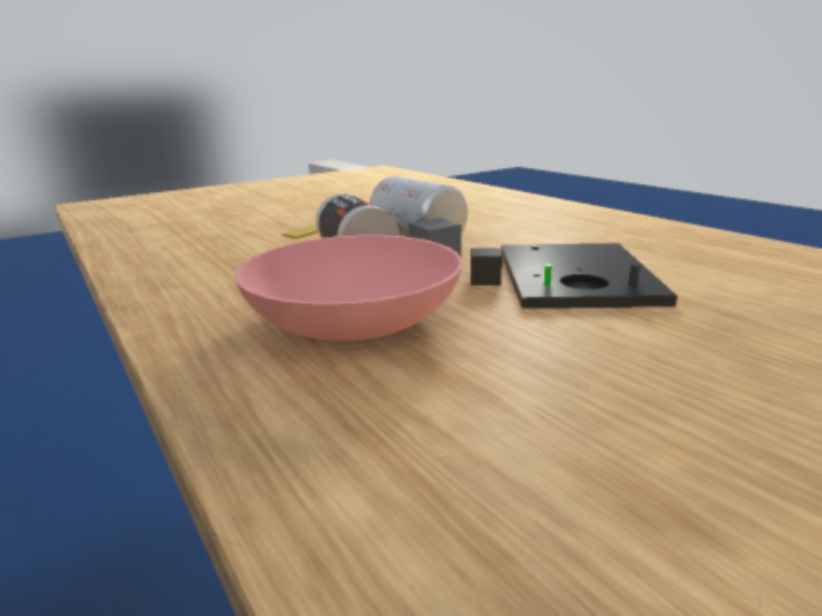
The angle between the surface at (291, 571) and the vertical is 90°.
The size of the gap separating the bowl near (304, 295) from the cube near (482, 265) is 44 mm.
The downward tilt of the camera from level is 22°.
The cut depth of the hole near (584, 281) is 8 mm.
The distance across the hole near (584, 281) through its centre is 44 mm.
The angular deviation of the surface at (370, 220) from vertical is 0°.
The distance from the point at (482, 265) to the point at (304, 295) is 170 mm.
